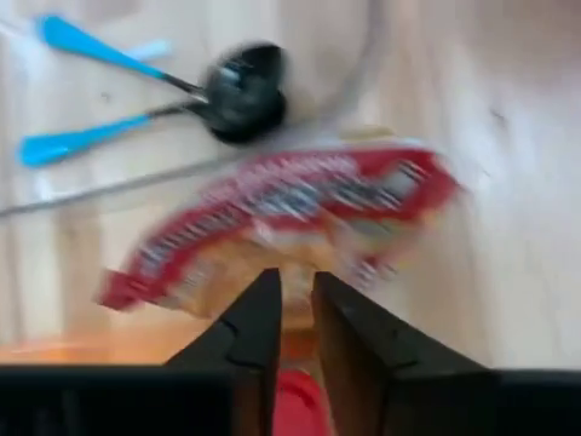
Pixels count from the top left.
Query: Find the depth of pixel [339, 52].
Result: 21.8 cm
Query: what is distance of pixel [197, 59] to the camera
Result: 23.7 cm
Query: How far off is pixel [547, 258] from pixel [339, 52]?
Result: 14.6 cm
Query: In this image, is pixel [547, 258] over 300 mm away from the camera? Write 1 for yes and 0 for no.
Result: 0
